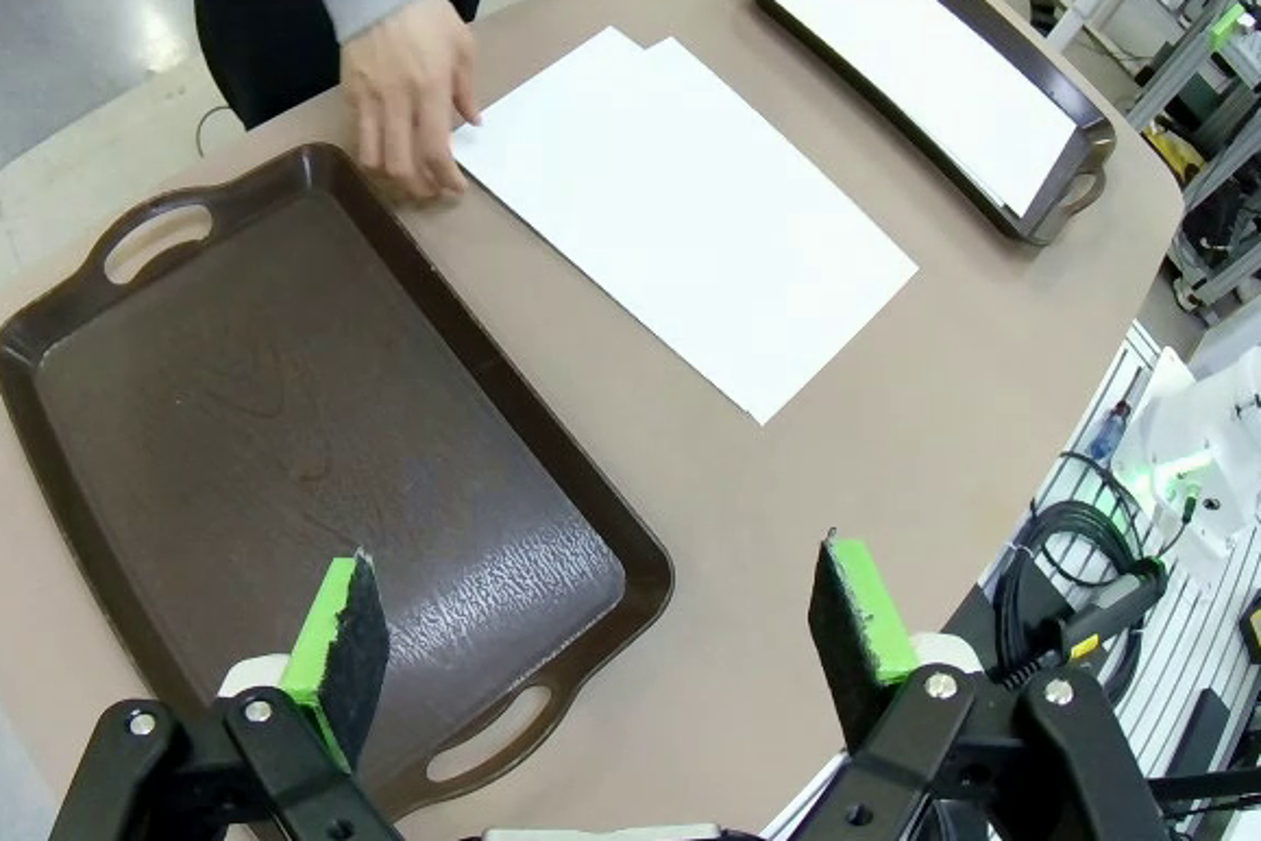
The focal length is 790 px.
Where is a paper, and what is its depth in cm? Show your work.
Pixel: (628, 153)
Opposite edges: (538, 75), (841, 347)
Apparent span = sqrt((841 - 538)^2 + (347 - 75)^2) = 407 px
Real span: about 32.2 cm
Depth = focal length * real span / apparent span = 790 * 32.2 / 407 = 62.5 cm
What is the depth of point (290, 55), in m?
0.749
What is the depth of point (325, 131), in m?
0.562
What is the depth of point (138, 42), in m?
1.625
